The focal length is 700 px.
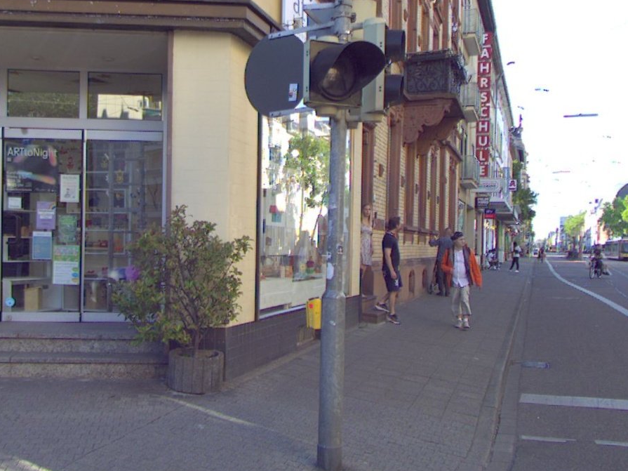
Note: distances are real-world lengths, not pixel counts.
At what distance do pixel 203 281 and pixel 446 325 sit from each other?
7.18 meters

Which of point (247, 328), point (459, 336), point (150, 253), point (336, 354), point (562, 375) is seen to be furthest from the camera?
point (459, 336)

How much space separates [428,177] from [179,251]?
1471 cm

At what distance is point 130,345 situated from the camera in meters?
6.63

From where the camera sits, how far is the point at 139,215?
7831 mm

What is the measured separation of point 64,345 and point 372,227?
706cm

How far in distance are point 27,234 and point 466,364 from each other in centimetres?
547

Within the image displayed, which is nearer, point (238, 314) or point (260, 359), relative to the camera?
point (238, 314)

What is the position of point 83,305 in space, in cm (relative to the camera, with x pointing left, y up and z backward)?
(259, -76, -758)

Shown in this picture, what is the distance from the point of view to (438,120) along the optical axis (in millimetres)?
16436

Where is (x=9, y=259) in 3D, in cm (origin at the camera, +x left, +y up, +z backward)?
(351, -26, -766)

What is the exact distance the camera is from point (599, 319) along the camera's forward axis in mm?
15778

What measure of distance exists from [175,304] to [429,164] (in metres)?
15.1

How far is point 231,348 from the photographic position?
6.59 metres

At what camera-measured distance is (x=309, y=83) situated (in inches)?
170

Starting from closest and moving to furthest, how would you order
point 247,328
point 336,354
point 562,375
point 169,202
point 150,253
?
point 150,253, point 169,202, point 247,328, point 336,354, point 562,375

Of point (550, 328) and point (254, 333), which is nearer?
point (254, 333)

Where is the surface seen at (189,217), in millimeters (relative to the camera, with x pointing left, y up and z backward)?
(1188, 163, -6521)

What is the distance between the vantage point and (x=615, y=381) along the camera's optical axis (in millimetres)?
8702

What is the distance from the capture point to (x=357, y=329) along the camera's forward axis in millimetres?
10642

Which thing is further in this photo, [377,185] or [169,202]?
[377,185]

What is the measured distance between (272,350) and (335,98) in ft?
12.9

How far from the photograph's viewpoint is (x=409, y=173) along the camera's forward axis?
18206 mm
